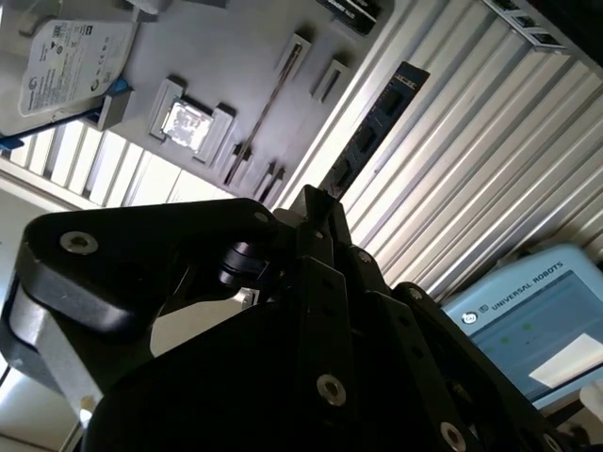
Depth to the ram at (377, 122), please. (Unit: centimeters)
14.1
